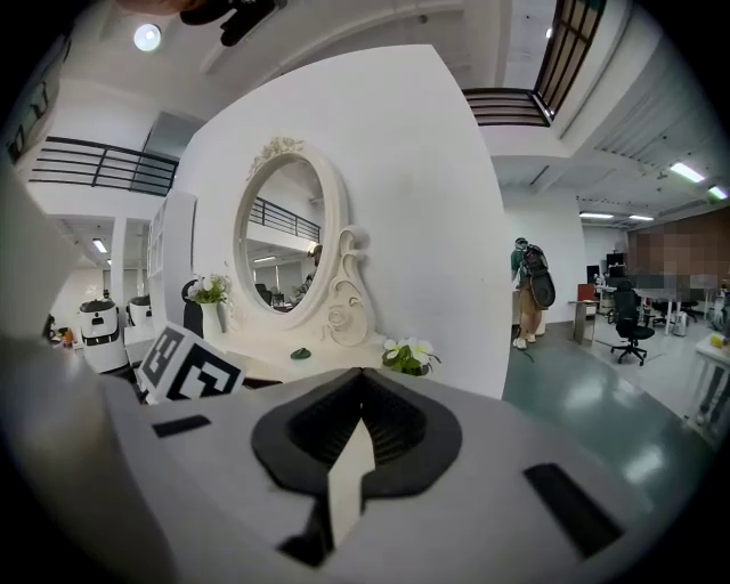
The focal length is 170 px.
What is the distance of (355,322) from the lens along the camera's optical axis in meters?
0.443

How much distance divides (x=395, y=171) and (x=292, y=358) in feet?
1.919

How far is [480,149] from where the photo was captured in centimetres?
34.0

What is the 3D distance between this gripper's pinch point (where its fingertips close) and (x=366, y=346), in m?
0.342

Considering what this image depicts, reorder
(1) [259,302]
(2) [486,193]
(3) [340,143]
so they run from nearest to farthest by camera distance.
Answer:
(2) [486,193], (3) [340,143], (1) [259,302]

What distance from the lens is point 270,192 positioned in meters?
0.596

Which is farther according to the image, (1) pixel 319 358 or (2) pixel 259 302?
(2) pixel 259 302

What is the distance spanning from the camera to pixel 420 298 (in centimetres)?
42.7

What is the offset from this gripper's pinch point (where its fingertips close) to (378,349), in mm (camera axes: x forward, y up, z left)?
(317, -109, -40)

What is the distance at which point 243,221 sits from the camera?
2.050ft

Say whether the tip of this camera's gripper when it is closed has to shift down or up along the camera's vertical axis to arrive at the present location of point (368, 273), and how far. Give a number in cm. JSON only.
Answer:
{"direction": "up", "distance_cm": 8.9}

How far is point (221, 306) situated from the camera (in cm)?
65.4

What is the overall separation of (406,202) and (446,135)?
0.800ft

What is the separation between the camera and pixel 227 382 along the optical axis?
0.116 metres

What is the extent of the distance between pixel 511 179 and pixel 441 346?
11.099 feet

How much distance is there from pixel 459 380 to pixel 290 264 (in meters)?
0.624

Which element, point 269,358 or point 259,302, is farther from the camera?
point 259,302

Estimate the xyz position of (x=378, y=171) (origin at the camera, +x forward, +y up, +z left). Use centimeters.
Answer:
(44.5, 33.2, -3.8)

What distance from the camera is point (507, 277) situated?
346mm

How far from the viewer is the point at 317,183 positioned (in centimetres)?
49.9

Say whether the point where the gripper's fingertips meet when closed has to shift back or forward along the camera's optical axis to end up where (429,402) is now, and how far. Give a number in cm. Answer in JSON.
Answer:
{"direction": "back", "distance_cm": 4.1}

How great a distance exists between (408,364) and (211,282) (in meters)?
0.787

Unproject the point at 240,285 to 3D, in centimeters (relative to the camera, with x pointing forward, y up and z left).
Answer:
(59.1, 0.2, 49.1)

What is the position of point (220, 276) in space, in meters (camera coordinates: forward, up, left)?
(0.623, 0.042, 0.631)

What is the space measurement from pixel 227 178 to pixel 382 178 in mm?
919

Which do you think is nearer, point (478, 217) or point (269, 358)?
point (478, 217)

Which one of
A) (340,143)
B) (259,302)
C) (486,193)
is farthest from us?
(259,302)
